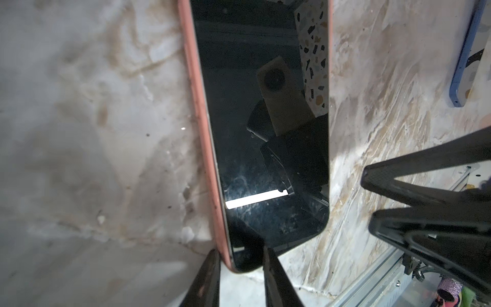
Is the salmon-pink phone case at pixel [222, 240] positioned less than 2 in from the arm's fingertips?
Yes.
